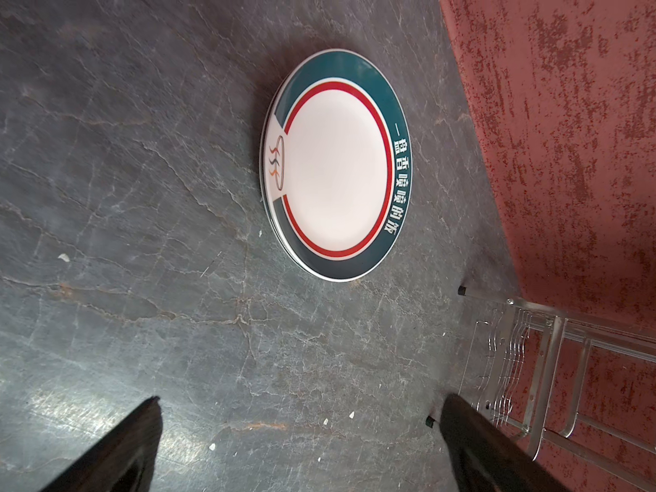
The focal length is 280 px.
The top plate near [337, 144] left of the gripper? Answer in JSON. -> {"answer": false}
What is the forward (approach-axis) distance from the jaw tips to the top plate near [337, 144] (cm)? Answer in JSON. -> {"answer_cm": 23.9}
